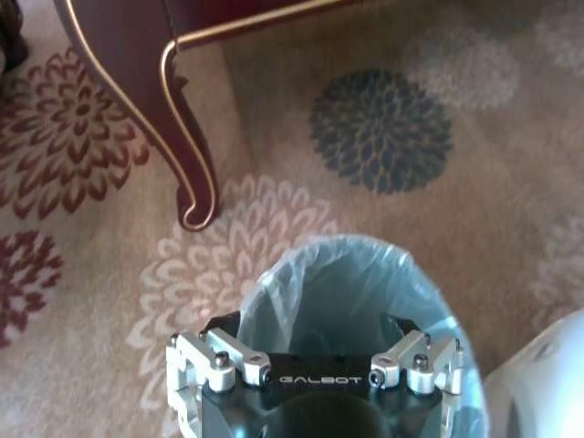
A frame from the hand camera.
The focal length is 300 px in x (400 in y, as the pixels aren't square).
What's the camera's distance to the trash bin at (274, 282)? Round it. Maybe 30 centimetres.
Quick sanity check: point (57, 362) more than 100 centimetres out from the camera? Yes or no? No.
Farther one, point (462, 82) or point (79, 220)? The more distant is point (462, 82).
Is point (119, 220) nearer to the camera than point (73, 376), or the other way round? Point (73, 376) is the nearer one.
Find the distance between point (548, 373) and the camera. Round it. Approximately 32 centimetres.
So is point (151, 151) further from the camera than 200 centimetres, would you say? Yes or no? No.
How far is point (73, 376) located from point (151, 151)? Round it. 41 centimetres or so.
How far is the trash bin at (274, 282) to point (119, 220)? Round it. 52 centimetres or so.
